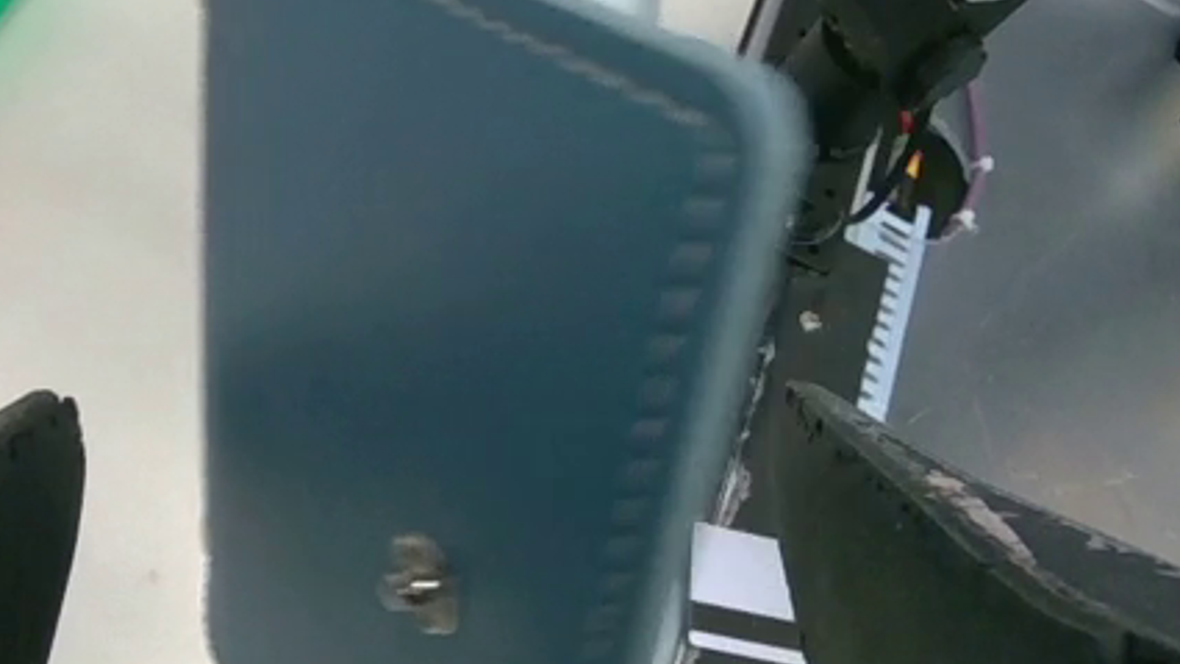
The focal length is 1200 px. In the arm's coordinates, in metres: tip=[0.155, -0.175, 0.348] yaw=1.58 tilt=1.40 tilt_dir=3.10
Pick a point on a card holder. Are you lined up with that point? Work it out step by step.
Card holder: pixel (503, 170)
Spot straight below the gripper: (422, 409)
Gap right in the picture ≈ -0.005 m, after correcting for the viewing angle (in raw pixels, the point is right of the landing spot)
Gap up in the picture ≈ -0.001 m
Picture right, in the arm's axes = (cos(yaw), sin(yaw)) = (cos(1.58), sin(1.58)) = (-0.009, 1.000)
Picture up, in the arm's axes = (-sin(yaw), cos(yaw)) = (-1.000, -0.009)
Move = gap right × picture right + gap up × picture up = -0.005 × (-0.009, 1.000) + (-0.001) × (-1.000, -0.009) = (0.001, -0.005) m
Goal = tip + move = (0.155, -0.175) + (0.001, -0.005) = (0.156, -0.180) m
Distance to move = √(0.001² + (-0.005)²) = 0.005 m
Lined up (within 0.02 m)? 0.005 < 0.02, so yes
